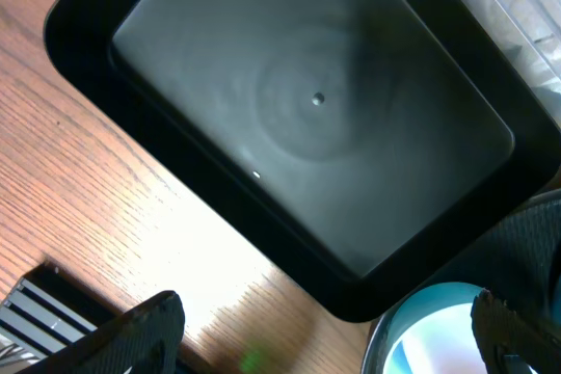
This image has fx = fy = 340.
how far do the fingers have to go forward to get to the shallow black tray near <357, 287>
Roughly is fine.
The shallow black tray near <357, 287> lies ahead of the gripper tips, along the gripper axis, by 14 centimetres.
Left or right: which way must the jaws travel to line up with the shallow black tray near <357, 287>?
The lateral correction needed for the shallow black tray near <357, 287> is to the right.
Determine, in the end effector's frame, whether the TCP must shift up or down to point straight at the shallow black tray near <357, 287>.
For pointing at the shallow black tray near <357, 287>, the required vertical shift in the end effector's frame is down.
